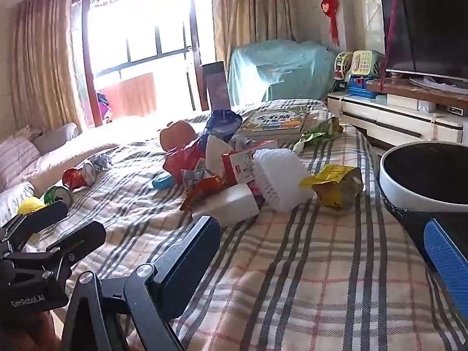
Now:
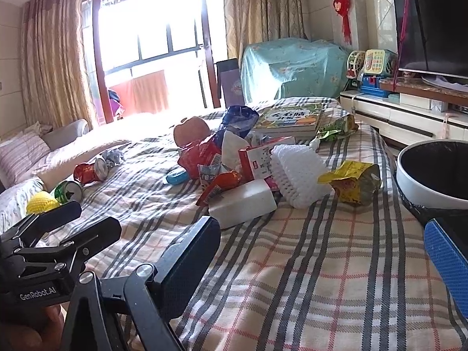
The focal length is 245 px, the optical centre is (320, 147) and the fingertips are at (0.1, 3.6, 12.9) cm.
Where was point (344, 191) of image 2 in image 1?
[326, 194]
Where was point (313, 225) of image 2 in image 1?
[295, 230]
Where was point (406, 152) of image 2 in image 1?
[389, 155]
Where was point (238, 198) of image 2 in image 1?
[220, 202]
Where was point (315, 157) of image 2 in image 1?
[297, 161]
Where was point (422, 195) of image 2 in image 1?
[405, 198]
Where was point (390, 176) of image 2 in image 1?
[373, 179]
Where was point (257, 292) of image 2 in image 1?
[239, 297]
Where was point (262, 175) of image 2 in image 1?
[245, 179]
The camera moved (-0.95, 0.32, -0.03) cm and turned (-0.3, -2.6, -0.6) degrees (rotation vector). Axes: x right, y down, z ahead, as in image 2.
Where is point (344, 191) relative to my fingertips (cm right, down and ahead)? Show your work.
Match in image 1: (326, 194)
Lens distortion: small
With the camera's turn undone = (326, 194) rotated by (0.3, 2.6, 0.6) degrees = (337, 193)
Shift in x = 337 - 344 = -7 px, too small to triangulate
Estimated depth: about 29.4 cm
Right of the camera = (x - centre x) * depth / focal length = (344 - 320) * 29.4 / 245 = 2.9 cm
Down from the camera = (y - centre y) * depth / focal length = (191 - 147) * 29.4 / 245 = 5.3 cm
Offset = (right, down, depth) - fingertips = (2.9, 5.3, 29.4) - (0.1, 3.6, 12.9) = (2.8, 1.7, 16.5) cm
Between the fingers? no
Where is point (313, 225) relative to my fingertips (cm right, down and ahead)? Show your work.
Match in image 1: (295, 230)
Lens distortion: small
With the camera's turn undone = (295, 230) rotated by (0.3, 2.6, 0.6) degrees = (305, 228)
Shift in x = 305 - 313 = -8 px, too small to triangulate
Estimated depth: about 26.6 cm
Right of the camera: about -0.9 cm
Down from the camera: about 8.8 cm
Offset = (right, down, depth) - fingertips = (-0.9, 8.8, 26.6) - (0.1, 3.6, 12.9) = (-1.0, 5.2, 13.7) cm
Between the fingers? no
